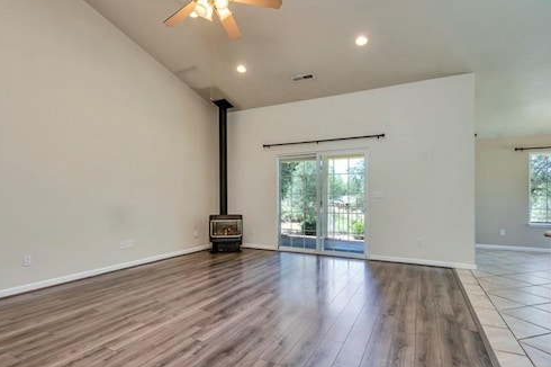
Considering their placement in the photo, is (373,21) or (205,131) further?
(205,131)

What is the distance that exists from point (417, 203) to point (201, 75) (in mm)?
4613

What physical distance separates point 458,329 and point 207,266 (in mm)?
3516

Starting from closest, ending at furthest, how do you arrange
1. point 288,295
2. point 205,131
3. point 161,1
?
1. point 288,295
2. point 161,1
3. point 205,131

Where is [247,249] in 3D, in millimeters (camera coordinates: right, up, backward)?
(-631, -1454, -6349)

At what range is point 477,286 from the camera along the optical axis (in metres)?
3.84

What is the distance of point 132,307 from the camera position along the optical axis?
296 centimetres

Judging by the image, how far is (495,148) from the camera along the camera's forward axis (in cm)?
697

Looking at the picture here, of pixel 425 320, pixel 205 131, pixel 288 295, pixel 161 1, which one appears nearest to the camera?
pixel 425 320

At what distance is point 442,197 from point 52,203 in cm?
581

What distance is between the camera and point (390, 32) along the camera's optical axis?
163 inches

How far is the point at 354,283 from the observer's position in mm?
3934

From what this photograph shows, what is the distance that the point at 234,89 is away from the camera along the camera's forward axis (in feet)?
19.5

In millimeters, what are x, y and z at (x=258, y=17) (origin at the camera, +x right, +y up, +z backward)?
(-265, 2382, -4138)

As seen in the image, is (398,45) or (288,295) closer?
(288,295)

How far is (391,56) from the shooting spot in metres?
4.57

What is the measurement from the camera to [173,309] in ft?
9.69

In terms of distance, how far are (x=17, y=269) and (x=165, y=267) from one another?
1.90m

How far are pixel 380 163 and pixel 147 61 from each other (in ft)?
15.0

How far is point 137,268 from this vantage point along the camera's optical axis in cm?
459

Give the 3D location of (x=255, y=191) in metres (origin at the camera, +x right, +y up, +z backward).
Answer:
(-0.46, -0.19, -6.44)

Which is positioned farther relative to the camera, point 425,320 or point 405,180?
point 405,180

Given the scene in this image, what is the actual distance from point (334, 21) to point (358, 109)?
6.02 feet
